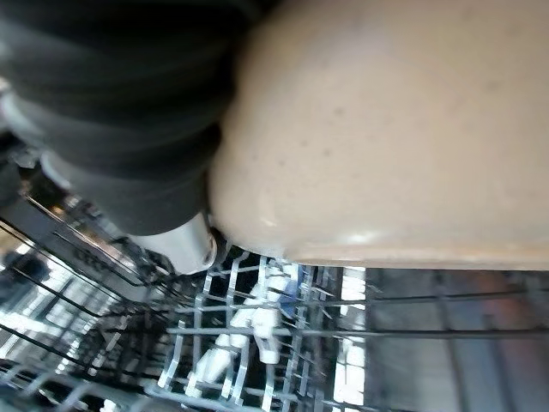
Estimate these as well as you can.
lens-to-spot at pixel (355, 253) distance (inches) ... 3.2
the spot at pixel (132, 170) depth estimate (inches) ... 2.4
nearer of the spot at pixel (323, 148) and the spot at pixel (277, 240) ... spot at pixel (323, 148)
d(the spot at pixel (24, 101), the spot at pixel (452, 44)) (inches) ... 3.0
